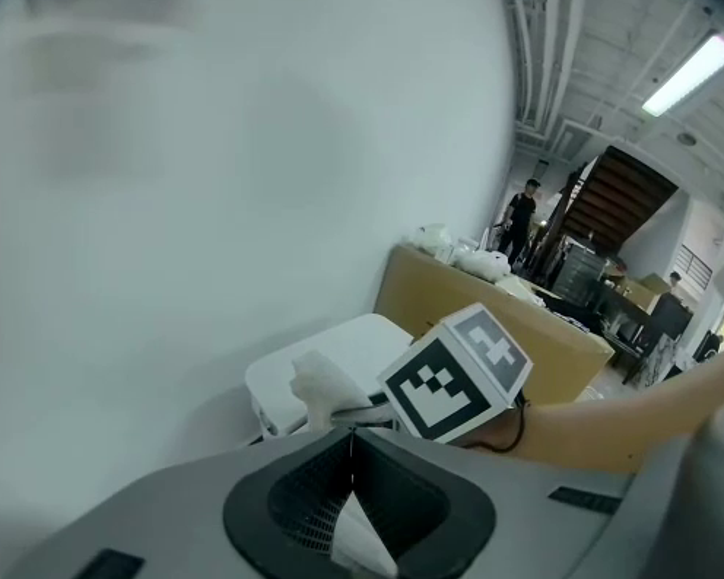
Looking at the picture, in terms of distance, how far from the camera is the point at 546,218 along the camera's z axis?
3.351 m

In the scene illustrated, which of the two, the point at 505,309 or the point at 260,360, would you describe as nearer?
the point at 260,360

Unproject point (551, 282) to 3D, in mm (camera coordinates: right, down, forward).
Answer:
(2815, -177, 2760)

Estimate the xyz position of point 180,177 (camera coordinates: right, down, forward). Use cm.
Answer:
(-23.7, -15.7, 22.8)

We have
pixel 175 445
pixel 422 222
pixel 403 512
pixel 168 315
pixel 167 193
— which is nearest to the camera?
pixel 403 512

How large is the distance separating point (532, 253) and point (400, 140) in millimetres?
4000

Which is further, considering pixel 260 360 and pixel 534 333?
pixel 534 333

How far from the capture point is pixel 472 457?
64 millimetres

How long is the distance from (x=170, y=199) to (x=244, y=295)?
218 millimetres

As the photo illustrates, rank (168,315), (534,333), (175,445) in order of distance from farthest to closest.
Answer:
(534,333)
(175,445)
(168,315)

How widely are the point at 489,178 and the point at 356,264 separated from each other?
84.56 inches

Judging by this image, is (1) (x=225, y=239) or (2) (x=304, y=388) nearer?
(2) (x=304, y=388)

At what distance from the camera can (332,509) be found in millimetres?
73

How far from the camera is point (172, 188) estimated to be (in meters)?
0.226

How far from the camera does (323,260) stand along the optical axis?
0.551 m

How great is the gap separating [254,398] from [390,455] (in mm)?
295

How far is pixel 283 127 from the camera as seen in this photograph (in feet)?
1.063

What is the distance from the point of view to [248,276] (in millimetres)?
391

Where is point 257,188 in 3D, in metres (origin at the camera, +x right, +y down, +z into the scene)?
(-0.174, -0.175, 0.340)

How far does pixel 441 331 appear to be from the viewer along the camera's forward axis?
125mm

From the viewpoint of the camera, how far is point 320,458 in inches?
2.77

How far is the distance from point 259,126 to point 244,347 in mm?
423

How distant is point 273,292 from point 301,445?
42.1 centimetres
